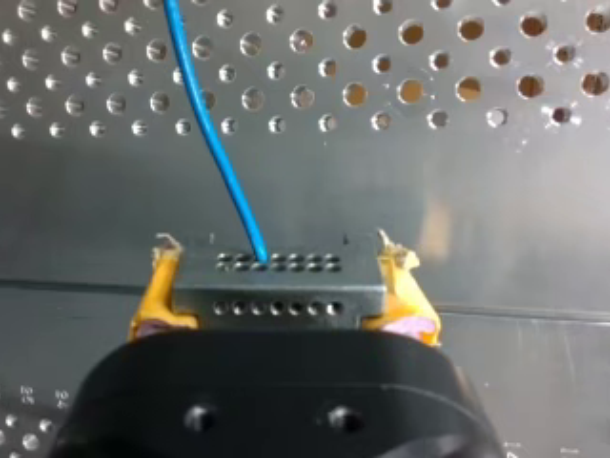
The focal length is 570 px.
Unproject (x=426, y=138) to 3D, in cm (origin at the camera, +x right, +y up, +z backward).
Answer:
(4.5, 3.4, -21.8)

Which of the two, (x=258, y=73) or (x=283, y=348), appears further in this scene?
(x=258, y=73)

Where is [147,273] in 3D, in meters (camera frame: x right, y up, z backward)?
(-0.069, -0.020, -0.250)

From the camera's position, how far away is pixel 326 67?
0.735 ft

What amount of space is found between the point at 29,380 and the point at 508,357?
21.7cm

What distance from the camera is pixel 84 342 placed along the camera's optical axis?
0.26 metres

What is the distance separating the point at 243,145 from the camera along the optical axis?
0.23 meters

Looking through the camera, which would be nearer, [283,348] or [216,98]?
[283,348]

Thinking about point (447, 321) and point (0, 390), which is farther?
point (0, 390)

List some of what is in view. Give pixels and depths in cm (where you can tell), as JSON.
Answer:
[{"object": "dark connector", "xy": [275, 308], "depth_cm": 11.5}, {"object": "perforated table", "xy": [464, 58], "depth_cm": 21.0}, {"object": "blue cable", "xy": [204, 123]}]

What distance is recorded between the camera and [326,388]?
0.08 meters

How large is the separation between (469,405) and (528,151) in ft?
0.49

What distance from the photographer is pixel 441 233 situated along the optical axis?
0.717 ft

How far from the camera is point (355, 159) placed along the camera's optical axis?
0.22 m

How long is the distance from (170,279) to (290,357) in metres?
0.05

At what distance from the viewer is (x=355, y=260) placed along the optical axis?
0.398ft

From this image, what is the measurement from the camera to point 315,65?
221 mm

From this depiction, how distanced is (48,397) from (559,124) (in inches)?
9.84
